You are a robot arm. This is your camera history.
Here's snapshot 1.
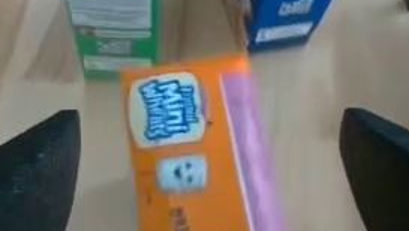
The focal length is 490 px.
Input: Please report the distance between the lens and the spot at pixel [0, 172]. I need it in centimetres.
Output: About 7.5 centimetres from the camera.
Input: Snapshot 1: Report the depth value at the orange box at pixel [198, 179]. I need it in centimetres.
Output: Maybe 13.6 centimetres.
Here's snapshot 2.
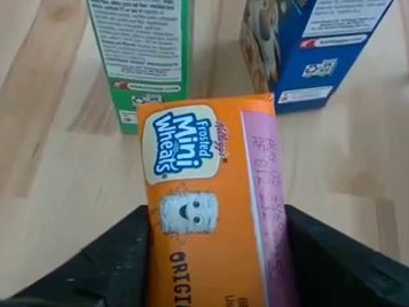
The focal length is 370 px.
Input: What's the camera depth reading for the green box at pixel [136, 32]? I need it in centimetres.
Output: Looks like 15.7 centimetres.
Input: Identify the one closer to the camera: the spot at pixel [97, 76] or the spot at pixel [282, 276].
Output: Pretty sure it's the spot at pixel [282, 276].
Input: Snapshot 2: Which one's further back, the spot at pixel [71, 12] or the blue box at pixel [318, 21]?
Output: The spot at pixel [71, 12] is further.
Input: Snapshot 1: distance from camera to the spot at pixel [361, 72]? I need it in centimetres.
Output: The depth is 29.9 centimetres.
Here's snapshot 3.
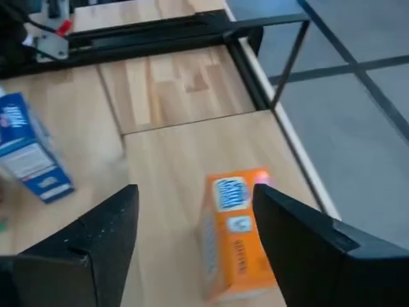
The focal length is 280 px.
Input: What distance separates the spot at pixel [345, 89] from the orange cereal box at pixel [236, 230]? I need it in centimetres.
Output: Just about 164.2 centimetres.
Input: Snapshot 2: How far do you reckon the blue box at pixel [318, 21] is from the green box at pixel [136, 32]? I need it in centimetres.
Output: Just about 8.5 centimetres.
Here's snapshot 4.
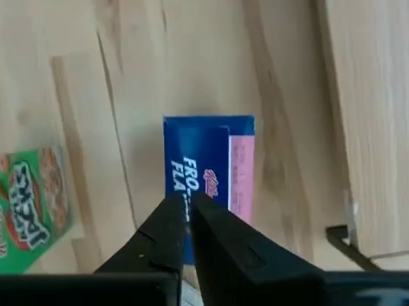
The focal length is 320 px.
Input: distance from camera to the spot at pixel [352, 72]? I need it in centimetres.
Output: The camera is 22.8 centimetres from the spot at pixel [352, 72].
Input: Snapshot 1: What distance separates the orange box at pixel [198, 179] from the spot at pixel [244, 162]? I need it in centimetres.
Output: roughly 1.4 centimetres
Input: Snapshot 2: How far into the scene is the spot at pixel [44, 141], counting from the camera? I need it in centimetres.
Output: Somewhere near 23.4 centimetres.
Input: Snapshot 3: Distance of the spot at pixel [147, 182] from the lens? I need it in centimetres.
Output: About 31.2 centimetres from the camera.
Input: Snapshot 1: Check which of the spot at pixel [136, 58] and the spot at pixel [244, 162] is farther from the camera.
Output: The spot at pixel [136, 58], I'd say.
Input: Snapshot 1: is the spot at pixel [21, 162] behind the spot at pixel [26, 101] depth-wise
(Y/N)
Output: N
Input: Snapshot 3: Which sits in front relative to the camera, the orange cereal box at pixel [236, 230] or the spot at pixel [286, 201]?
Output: That's the spot at pixel [286, 201].
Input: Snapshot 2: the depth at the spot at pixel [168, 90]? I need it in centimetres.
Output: The depth is 19.5 centimetres.
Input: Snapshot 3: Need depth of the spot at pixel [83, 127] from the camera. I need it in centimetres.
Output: Its depth is about 40.1 centimetres.
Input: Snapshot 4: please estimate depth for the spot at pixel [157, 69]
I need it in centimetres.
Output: Close to 26.1 centimetres.
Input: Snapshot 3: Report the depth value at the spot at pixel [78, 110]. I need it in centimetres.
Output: 41.8 centimetres from the camera.
